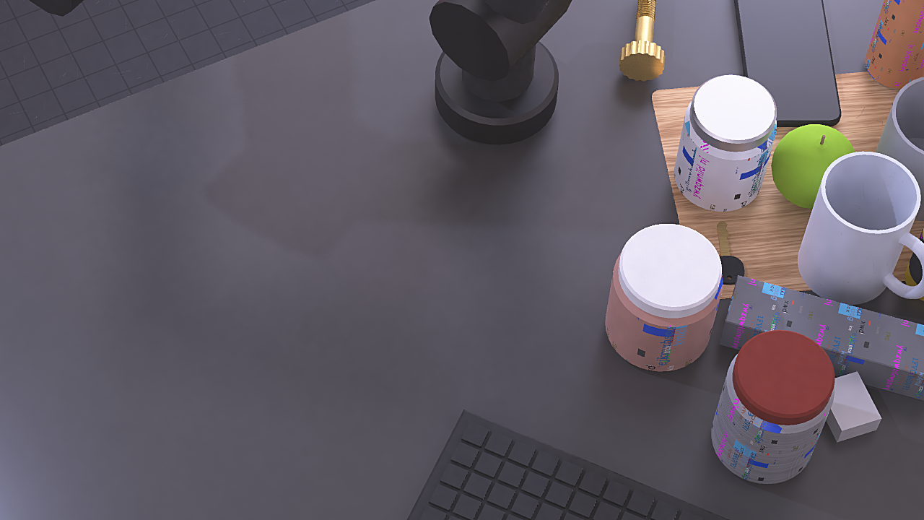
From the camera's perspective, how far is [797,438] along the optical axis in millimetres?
1321

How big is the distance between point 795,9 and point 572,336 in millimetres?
386

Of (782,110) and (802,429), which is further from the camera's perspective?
(782,110)

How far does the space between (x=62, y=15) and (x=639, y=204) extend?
492 millimetres

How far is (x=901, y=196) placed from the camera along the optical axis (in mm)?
1436

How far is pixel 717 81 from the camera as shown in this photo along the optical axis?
1.466m

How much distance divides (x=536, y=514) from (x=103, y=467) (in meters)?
0.325

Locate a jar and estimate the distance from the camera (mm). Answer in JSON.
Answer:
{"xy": [773, 406], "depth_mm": 1301}

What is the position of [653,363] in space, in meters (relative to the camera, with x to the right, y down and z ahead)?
(0.147, 0.079, 1.422)

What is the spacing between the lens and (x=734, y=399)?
1324mm

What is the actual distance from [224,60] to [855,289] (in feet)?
1.853

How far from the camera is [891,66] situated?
1.563 meters

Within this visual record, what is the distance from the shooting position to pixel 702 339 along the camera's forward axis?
1.412 m

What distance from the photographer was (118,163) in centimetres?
153.2

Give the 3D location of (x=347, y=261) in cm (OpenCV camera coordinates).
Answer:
(-9.2, 0.1, 148.6)

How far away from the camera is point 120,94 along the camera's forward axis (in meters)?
2.709

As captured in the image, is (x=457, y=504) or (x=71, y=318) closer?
(x=457, y=504)

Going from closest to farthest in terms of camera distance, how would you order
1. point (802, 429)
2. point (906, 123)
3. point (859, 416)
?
1. point (802, 429)
2. point (859, 416)
3. point (906, 123)
